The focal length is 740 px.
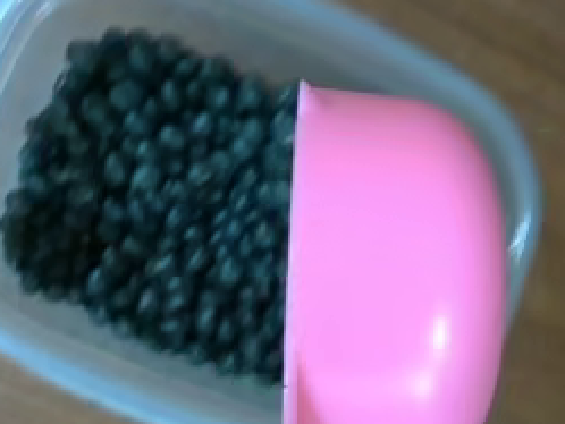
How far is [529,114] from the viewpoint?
28.8 centimetres

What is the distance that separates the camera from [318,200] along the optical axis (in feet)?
0.392

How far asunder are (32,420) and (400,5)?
203mm

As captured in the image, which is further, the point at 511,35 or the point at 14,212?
the point at 511,35

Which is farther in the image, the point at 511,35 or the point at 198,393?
the point at 511,35

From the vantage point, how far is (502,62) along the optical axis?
28.8 cm

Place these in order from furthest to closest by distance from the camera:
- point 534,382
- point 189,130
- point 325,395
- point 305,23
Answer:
1. point 534,382
2. point 189,130
3. point 305,23
4. point 325,395

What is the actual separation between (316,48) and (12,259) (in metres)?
0.107

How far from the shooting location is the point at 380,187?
0.122 metres

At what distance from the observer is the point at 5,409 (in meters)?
0.252

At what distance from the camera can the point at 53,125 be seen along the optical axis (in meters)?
0.222

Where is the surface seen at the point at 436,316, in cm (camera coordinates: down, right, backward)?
(1.7, 2.5, -11.5)

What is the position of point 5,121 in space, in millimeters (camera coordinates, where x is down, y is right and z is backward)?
(-25, -75, -204)

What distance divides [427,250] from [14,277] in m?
0.144

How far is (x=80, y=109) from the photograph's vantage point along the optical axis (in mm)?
226

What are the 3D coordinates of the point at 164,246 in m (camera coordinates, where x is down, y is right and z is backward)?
(0.011, -0.037, -0.235)

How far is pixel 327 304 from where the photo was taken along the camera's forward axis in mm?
114

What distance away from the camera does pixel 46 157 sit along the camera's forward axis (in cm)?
22.5

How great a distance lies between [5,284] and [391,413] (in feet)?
0.470

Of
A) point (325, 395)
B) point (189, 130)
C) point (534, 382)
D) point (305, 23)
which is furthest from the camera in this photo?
point (534, 382)

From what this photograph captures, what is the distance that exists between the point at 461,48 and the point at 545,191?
0.212 ft

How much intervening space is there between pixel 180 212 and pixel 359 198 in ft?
0.407
